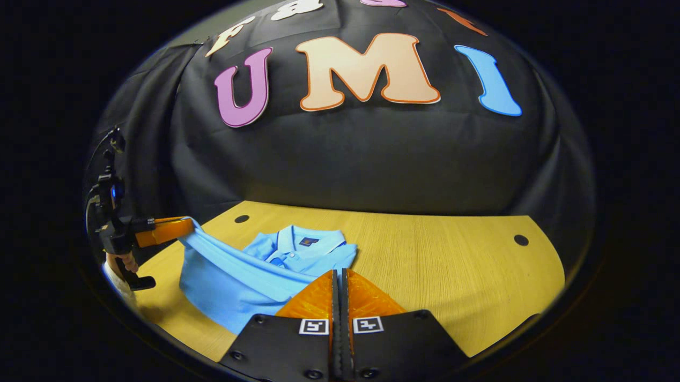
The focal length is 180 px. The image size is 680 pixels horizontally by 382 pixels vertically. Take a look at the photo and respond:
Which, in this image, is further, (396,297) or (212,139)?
(212,139)

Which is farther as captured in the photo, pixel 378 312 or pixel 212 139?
pixel 212 139

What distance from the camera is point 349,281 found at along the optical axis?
4.51 inches

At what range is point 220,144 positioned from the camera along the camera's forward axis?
50.5 cm

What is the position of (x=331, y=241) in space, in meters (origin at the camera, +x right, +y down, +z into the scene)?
(-0.019, 0.130, 0.376)

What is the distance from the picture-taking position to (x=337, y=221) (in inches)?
18.80

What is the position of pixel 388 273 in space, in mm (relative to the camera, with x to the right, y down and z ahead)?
(90, 172, 274)

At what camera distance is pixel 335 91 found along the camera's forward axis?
1.231 feet

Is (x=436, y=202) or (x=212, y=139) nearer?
(x=436, y=202)

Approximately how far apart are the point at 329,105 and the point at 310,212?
0.362 metres

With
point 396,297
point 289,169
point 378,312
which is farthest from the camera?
point 289,169

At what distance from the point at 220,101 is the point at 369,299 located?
727 millimetres

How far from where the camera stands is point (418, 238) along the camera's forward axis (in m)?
0.365

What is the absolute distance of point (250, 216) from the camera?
520 millimetres

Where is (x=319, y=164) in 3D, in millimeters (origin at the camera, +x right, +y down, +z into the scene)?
(-57, -85, 473)

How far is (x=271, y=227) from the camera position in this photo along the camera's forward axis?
45.7 centimetres

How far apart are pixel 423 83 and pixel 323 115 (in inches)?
11.30

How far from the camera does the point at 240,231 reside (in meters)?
0.438

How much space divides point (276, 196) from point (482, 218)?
0.682m

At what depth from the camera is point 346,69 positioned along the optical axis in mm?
343

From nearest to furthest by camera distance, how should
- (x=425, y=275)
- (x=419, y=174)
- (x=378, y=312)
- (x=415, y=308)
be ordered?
(x=378, y=312), (x=415, y=308), (x=425, y=275), (x=419, y=174)

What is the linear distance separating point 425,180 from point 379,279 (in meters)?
0.308

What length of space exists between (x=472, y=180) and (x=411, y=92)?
317 millimetres
